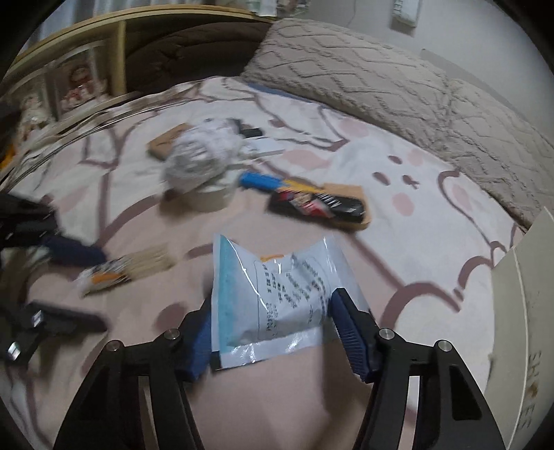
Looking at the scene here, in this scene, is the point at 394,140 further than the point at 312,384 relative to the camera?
Yes

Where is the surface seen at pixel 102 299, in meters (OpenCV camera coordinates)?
(-0.115, 0.040, 0.099)

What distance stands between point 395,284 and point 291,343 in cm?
8.7

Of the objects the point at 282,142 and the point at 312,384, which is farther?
the point at 282,142

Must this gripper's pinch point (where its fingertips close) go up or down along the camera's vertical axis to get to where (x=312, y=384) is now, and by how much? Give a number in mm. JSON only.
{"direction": "down", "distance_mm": 38}

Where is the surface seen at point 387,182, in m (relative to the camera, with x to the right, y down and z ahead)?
(0.133, -0.068, 0.232)

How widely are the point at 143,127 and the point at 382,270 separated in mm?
355

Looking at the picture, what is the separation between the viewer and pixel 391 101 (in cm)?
42.7

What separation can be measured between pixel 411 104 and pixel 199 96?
1.764 feet

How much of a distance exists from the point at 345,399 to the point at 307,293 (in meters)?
0.064

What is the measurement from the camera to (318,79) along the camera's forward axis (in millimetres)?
477

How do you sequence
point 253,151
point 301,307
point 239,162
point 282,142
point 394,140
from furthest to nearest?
point 394,140 → point 282,142 → point 253,151 → point 239,162 → point 301,307

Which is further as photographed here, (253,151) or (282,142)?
(282,142)

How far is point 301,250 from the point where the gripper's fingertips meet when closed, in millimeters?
35

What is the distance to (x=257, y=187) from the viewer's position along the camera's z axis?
7.59 inches

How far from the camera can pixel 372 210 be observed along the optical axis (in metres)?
0.189

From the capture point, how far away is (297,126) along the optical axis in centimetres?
32.4

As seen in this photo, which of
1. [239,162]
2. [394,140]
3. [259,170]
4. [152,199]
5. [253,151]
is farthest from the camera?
[394,140]

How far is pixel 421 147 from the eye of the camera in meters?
0.430

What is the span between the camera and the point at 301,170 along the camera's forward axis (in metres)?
0.226

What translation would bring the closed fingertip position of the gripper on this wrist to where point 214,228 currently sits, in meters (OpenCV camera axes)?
(-0.050, -0.044, 0.025)

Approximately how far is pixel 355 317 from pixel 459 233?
21.7cm

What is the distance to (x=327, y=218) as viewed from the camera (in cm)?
17.4

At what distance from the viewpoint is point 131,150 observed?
206mm

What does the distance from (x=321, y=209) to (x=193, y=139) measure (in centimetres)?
11.3

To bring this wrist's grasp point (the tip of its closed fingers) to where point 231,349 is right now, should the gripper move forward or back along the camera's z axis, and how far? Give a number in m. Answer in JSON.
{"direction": "back", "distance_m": 0.033}

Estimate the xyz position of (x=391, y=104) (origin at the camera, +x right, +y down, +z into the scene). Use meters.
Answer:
(0.300, -0.358, 0.429)
